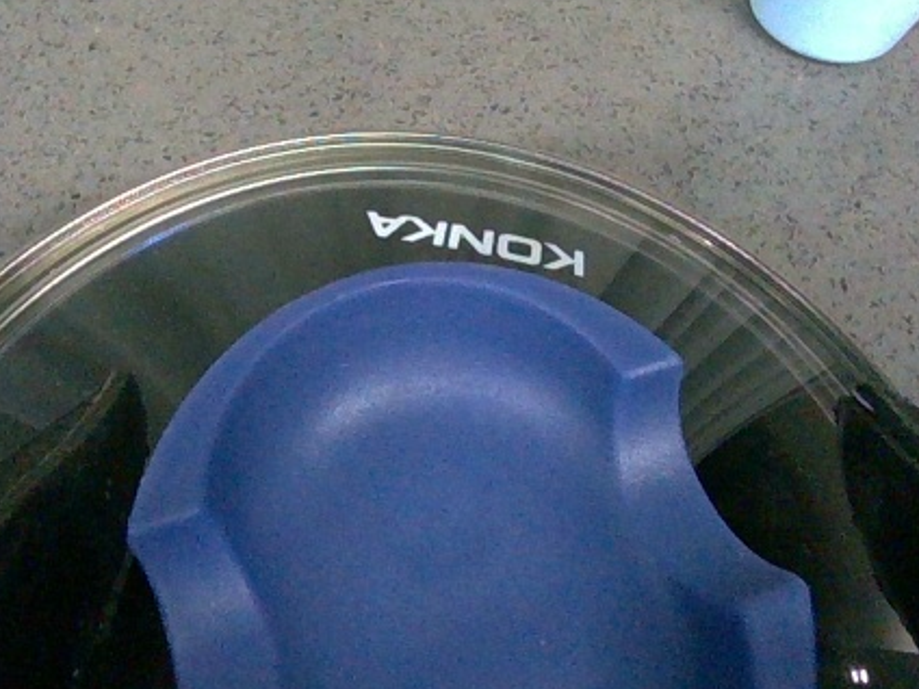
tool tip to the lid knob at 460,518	2 centimeters
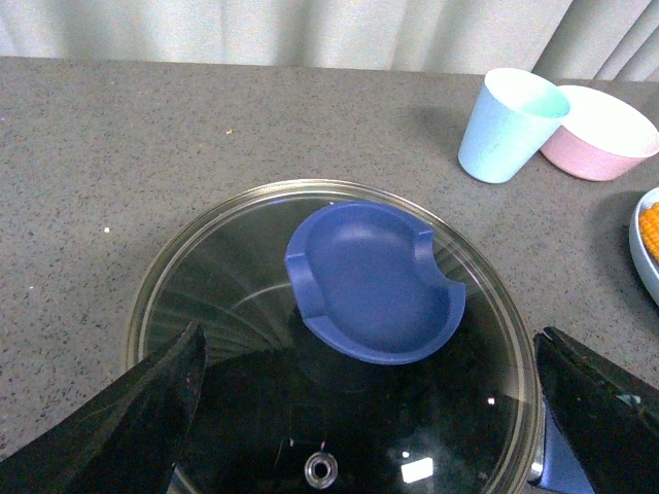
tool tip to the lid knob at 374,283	4 centimeters
